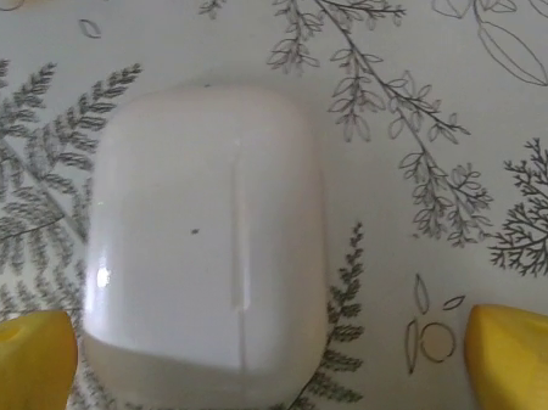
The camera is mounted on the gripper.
Question: From where the camera stands, is the floral-printed desk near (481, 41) or the white rounded-rectangular plastic charging case closer? Answer in JSON.
Answer: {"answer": "white rounded-rectangular plastic charging case"}

Question: Ignore everything else; how wide is the white rounded-rectangular plastic charging case (m)? Answer in JSON.
Answer: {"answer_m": 0.048}

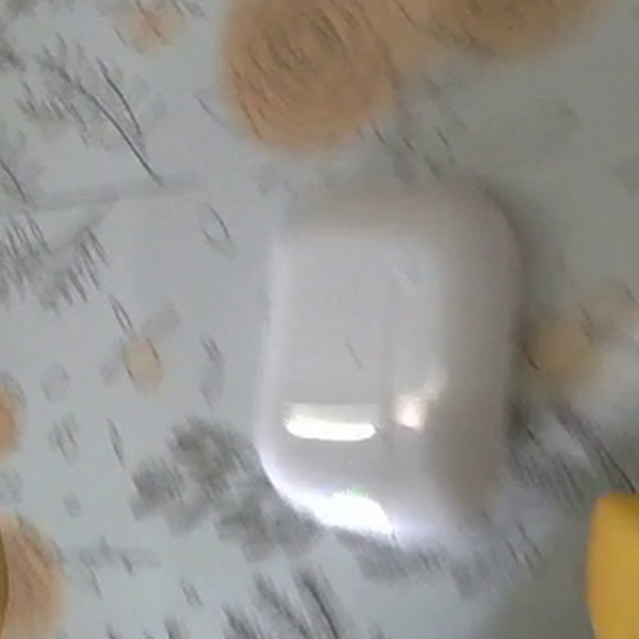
Question: Ignore everything else; how wide is the white case (m)? Answer in JSON.
Answer: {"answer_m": 0.043}

